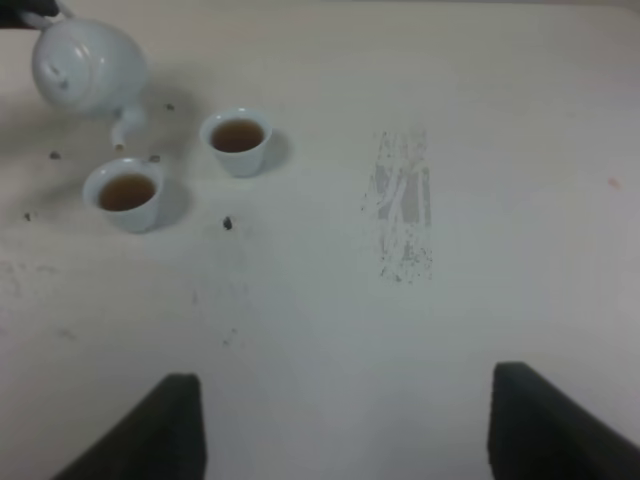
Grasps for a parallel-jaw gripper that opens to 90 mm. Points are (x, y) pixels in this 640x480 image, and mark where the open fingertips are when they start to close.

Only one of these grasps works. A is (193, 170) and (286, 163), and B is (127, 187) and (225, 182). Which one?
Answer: A

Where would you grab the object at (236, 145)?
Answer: [[188, 163], [289, 145]]

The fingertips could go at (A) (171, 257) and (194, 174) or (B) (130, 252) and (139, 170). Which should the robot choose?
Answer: B

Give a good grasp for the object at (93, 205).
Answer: [[79, 225], [183, 193]]

